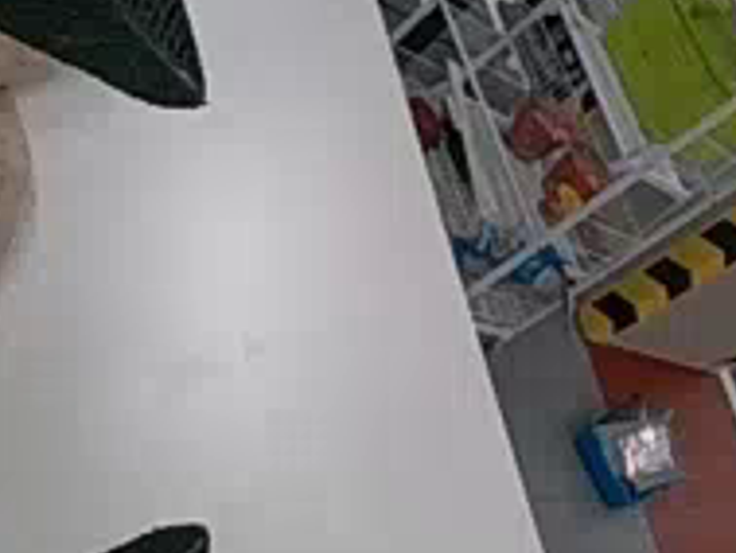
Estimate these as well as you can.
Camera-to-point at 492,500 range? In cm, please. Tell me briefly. It's about 46.9 cm away.
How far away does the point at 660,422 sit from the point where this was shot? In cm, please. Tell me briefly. Maybe 204.4 cm.
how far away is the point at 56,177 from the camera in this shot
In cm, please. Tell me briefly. I'd estimate 40.7 cm.
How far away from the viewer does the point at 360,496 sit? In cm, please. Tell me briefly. Close to 41.3 cm.
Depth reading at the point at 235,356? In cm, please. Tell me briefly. Close to 41.3 cm.
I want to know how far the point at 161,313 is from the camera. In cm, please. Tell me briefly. Maybe 40.0 cm.
